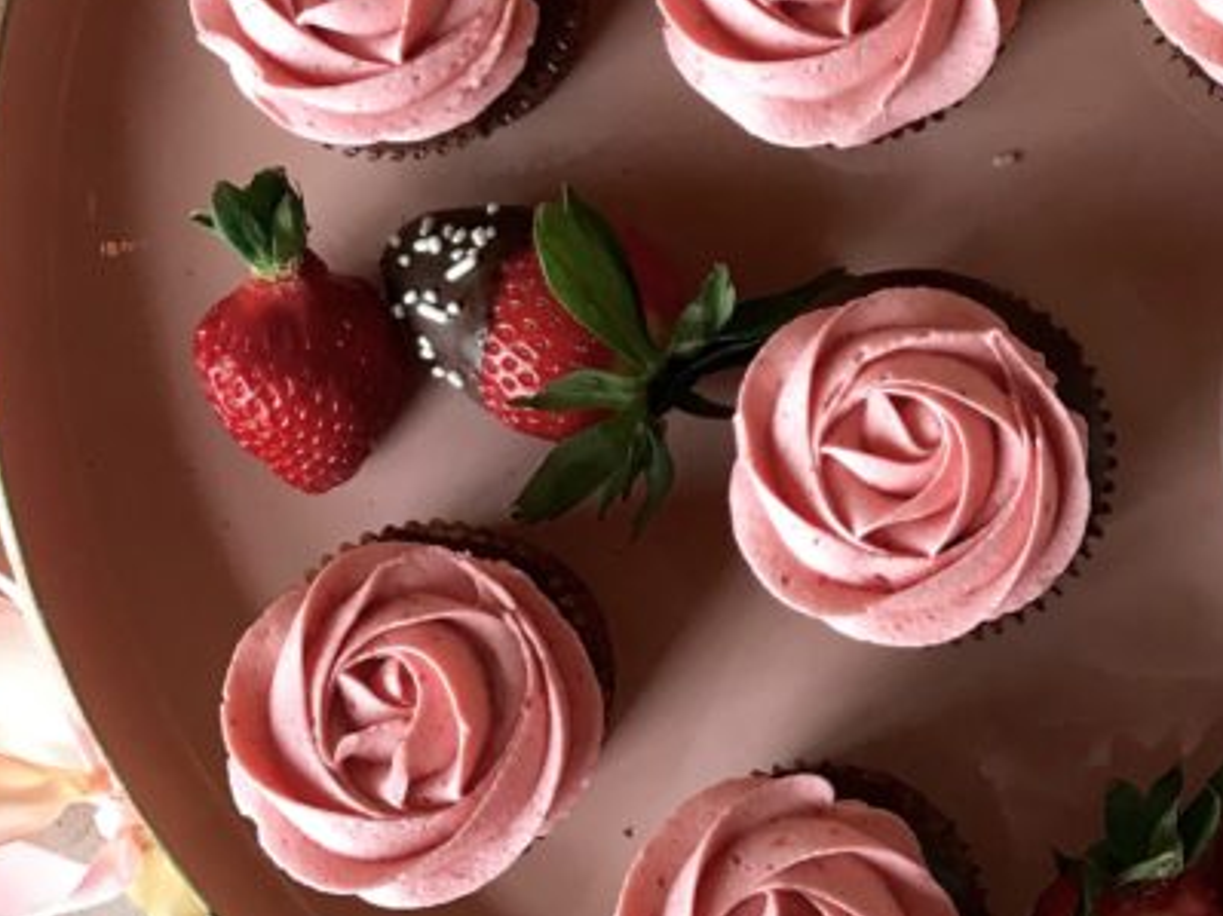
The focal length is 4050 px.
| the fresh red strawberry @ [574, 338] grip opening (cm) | 4.8 |
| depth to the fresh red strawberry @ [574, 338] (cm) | 65.2 |
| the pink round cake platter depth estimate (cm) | 68.6 |
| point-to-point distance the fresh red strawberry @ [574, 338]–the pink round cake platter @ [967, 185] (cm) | 7.5 |
